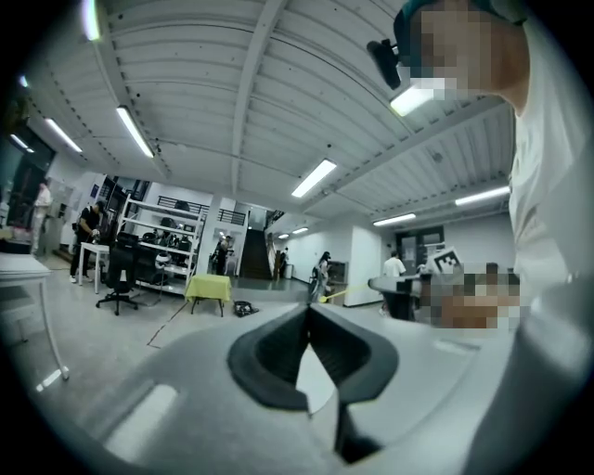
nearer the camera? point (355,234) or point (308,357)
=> point (308,357)
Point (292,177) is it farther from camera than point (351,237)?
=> no
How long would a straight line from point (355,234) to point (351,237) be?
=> 0.21 m
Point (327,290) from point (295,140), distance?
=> 3.56 m
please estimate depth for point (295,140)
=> 1.92 m
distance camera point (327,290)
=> 3.68 m
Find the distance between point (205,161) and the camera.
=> 2.40 m
